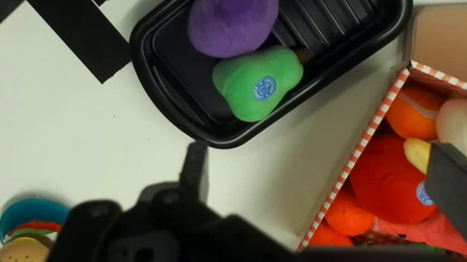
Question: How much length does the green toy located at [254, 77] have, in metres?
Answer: That's around 0.075 m.

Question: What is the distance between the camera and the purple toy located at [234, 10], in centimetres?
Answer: Looks like 32.5 cm.

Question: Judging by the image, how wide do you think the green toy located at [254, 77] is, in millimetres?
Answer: Around 52 mm, I'd say.

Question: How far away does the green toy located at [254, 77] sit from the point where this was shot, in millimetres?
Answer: That's 351 mm.

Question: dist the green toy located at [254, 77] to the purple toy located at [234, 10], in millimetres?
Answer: My estimate is 60 mm.

